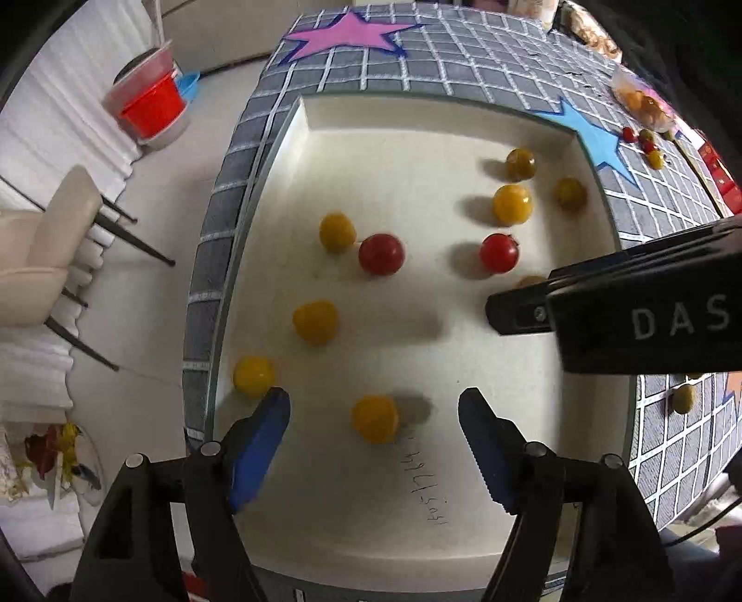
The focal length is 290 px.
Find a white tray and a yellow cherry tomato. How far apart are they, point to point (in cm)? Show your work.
White tray: at (341, 513), depth ≈ 12.1 cm
Yellow cherry tomato: at (374, 417), depth ≈ 11.3 cm
Offset in the image plane ≈ 6.2 cm
Depth offset = 12.1 - 11.3 = 0.8 cm
Total distance = sqrt(offset in the image plane^2 + depth offset^2) = sqrt(6.2^2 + 0.8^2) = 6.3 cm
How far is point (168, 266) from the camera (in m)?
0.786
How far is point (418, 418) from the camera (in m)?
0.132
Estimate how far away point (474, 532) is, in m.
0.115
